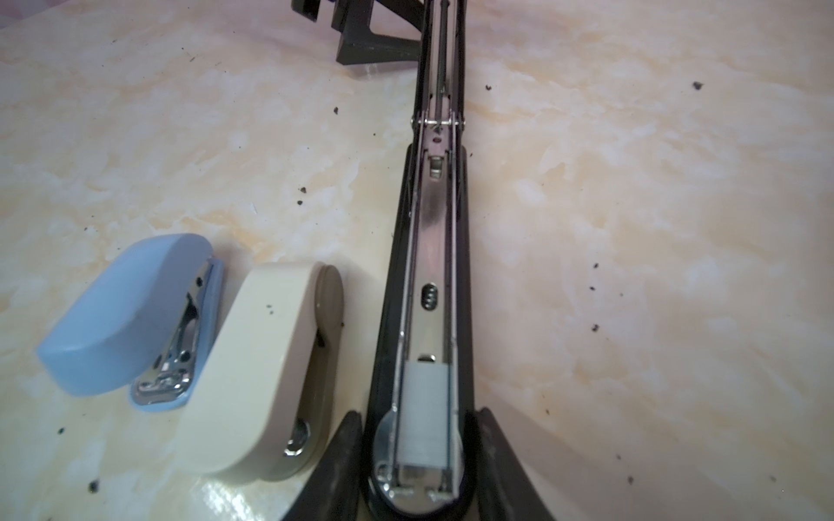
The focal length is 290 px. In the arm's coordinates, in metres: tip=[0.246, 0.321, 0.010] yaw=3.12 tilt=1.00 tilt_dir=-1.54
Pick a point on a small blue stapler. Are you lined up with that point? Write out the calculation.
Small blue stapler: pixel (122, 311)
Going straight down, the gripper lands at: (411, 427)
Offset right in the image ≈ -0.088 m
Offset up in the image ≈ 0.029 m
Image right, in the arm's axes = (cos(yaw), sin(yaw)) = (cos(3.12), sin(3.12)) = (-1.000, 0.022)
Image up, in the arm's axes = (-sin(yaw), cos(yaw)) = (-0.022, -1.000)
Move = offset right × image right + offset up × image up = -0.088 × (-1.000, 0.022) + 0.029 × (-0.022, -1.000) = (0.087, -0.031) m
Target = tip + move = (0.246, 0.321) + (0.087, -0.031) = (0.333, 0.290) m
Distance to move = √(0.087² + (-0.031)²) = 0.092 m
Lined up (within 0.02 m)? 0.092 ≥ 0.02, so no
